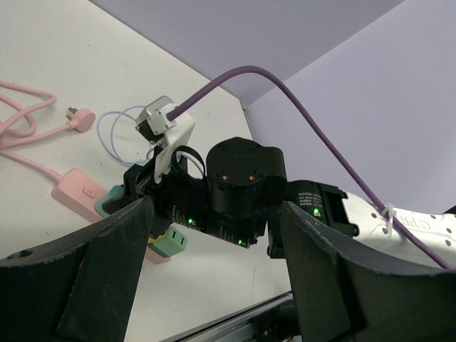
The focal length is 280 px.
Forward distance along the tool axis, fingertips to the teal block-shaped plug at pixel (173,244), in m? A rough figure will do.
0.10 meters along the approach axis.
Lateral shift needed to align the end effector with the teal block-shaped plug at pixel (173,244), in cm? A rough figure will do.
8 centimeters left.
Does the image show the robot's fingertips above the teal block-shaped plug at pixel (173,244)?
Yes.
